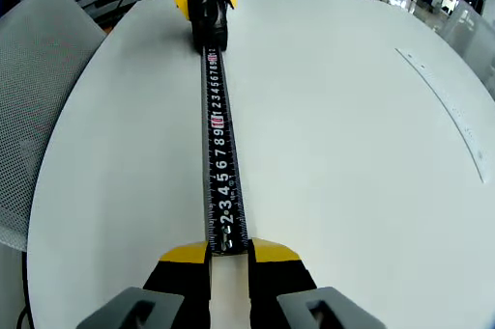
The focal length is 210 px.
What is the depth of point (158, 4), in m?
0.426
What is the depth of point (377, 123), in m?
0.169
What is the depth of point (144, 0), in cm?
48.8
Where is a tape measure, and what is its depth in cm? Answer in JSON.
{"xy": [228, 237], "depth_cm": 11.1}
